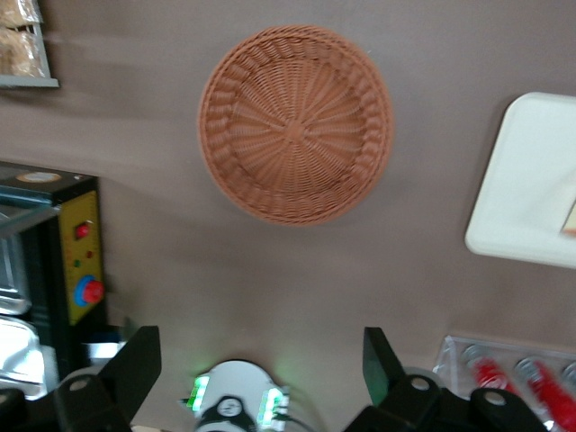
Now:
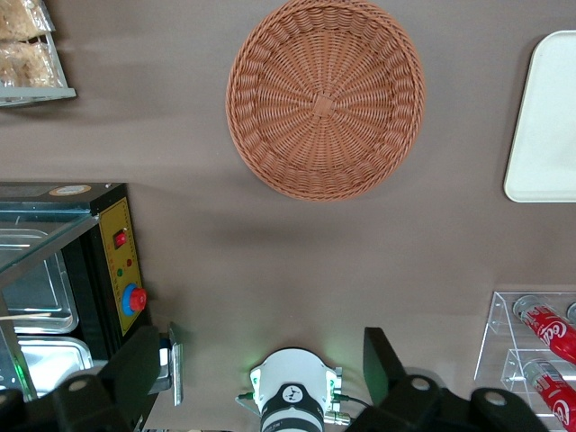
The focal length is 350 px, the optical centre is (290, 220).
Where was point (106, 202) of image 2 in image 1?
[71, 194]
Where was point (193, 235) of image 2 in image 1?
[157, 236]
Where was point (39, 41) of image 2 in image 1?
[26, 30]
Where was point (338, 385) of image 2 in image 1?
[285, 403]
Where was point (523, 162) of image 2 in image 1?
[487, 214]
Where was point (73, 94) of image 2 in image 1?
[55, 84]
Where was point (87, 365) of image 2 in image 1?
[35, 350]
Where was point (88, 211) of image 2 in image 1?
[48, 201]
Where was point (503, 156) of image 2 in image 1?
[468, 205]
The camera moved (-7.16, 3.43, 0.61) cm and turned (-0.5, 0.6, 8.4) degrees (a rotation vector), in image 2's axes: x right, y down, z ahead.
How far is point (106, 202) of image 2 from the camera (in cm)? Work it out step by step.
In image 1: (71, 194)
Lens distortion: small
Corrected for the turn = (71, 194) rotated by (0.5, -0.6, -8.4) degrees = (64, 224)
Shift in x = 64 − 106 = -42 px
Pixels from centre = 64 − 290 = -226 px
Depth = (focal length × move right − pixels from centre × move ahead) / shift = (350 × (-7.16) − (-226) × 0.61) / (-42) = (-2506 − (-137.86)) / (-42) = -2368.14 / (-42) = 56.4 cm
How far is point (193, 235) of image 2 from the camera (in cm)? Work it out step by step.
In image 1: (157, 236)
Lens distortion: small
Corrected for the turn = (157, 236) rotated by (0.5, -0.6, -8.4) degrees = (156, 253)
Shift in x = 156 − 193 = -37 px
Pixels from centre = 156 − 290 = -134 px
Depth = (focal length × move right − pixels from centre × move ahead) / shift = (350 × (-7.16) − (-134) × 0.61) / (-37) = (-2506 − (-81.74)) / (-37) = -2424.26 / (-37) = 65.5 cm
